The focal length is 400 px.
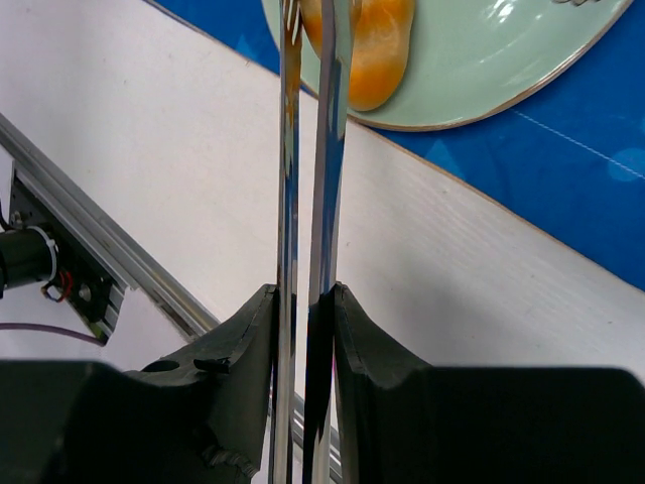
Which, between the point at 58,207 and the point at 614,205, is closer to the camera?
the point at 614,205

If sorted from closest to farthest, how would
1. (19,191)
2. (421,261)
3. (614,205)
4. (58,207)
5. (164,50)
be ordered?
1. (614,205)
2. (421,261)
3. (164,50)
4. (58,207)
5. (19,191)

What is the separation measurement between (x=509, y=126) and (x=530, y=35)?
40 millimetres

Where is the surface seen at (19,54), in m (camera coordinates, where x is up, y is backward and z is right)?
(0.211, -0.427, -0.331)

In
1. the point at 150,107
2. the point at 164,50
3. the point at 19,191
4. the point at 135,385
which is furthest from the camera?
the point at 19,191

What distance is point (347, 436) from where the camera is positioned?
76mm

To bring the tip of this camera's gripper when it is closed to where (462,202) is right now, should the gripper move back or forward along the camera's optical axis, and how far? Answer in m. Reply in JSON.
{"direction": "forward", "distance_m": 0.069}

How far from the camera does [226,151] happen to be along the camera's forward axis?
0.300 metres

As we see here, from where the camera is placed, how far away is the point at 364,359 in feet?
0.258

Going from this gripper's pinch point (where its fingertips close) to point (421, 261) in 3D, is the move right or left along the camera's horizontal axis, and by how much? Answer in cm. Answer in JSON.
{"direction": "right", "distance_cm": 6.6}

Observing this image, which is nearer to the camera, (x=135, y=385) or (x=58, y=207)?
(x=135, y=385)

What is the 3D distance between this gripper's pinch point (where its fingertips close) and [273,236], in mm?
150

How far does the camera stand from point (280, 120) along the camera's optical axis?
0.254 metres

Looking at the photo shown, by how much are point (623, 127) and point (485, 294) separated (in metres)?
0.103

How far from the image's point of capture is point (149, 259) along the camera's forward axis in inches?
15.02

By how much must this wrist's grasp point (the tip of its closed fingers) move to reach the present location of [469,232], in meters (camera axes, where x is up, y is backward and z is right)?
(0.025, -0.071, 0.088)

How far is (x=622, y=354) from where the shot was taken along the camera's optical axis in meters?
0.194

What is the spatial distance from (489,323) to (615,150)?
106 mm

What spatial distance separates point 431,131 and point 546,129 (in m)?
0.056

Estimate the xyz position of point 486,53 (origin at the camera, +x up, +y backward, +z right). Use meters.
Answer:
(0.094, -0.189, 0.079)

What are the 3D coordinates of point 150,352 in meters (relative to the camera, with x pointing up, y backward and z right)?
(-0.109, -0.411, -0.180)

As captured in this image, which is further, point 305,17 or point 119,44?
point 119,44

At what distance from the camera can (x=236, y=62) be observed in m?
0.278

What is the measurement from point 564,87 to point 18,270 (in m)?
0.500

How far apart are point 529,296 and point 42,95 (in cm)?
50.2

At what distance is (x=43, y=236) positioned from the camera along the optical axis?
1.440ft

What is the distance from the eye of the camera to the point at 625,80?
0.557 ft
